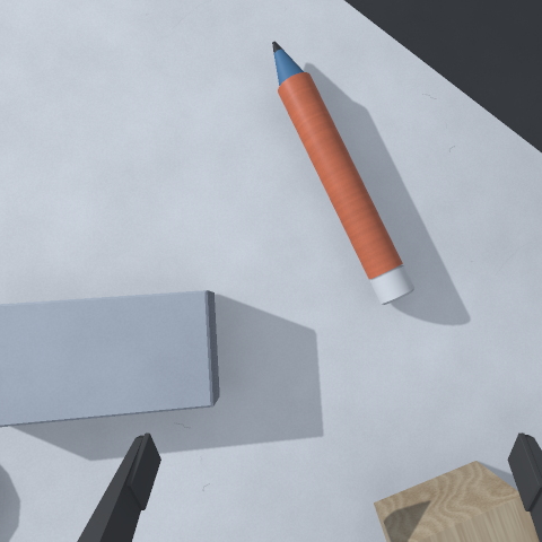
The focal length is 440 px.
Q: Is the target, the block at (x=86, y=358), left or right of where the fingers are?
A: left
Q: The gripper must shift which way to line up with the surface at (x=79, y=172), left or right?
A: left
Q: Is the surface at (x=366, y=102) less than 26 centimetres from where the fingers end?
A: yes
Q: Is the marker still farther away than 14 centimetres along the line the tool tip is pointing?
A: no
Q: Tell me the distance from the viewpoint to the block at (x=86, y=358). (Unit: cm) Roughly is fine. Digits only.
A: 16
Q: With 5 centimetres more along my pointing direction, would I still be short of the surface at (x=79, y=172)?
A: yes
